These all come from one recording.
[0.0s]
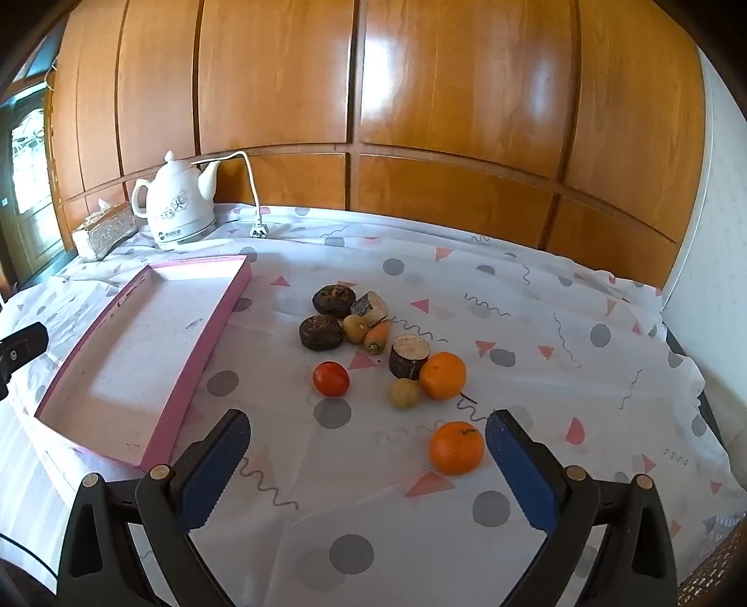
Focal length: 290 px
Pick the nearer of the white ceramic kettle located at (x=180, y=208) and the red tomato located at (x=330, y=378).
the red tomato
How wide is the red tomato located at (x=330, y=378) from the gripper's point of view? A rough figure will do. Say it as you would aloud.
three centimetres
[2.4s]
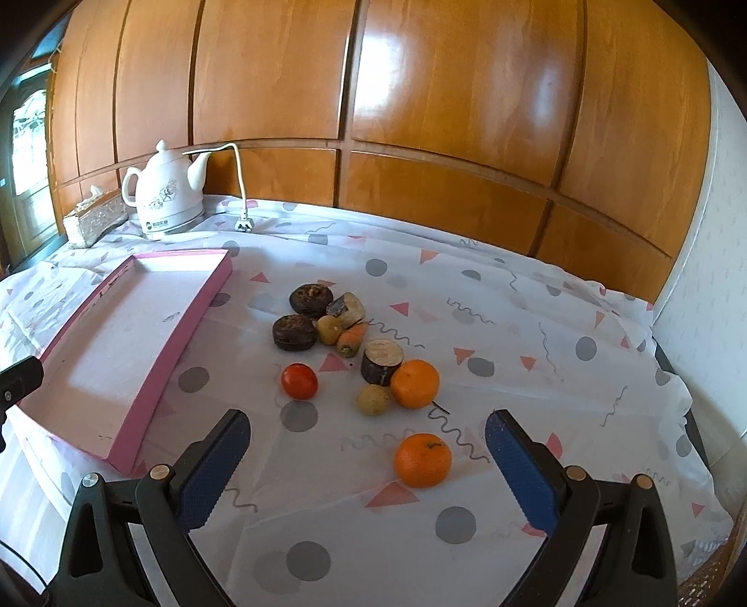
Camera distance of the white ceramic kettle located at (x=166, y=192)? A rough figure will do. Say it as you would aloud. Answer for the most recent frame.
forty-one centimetres
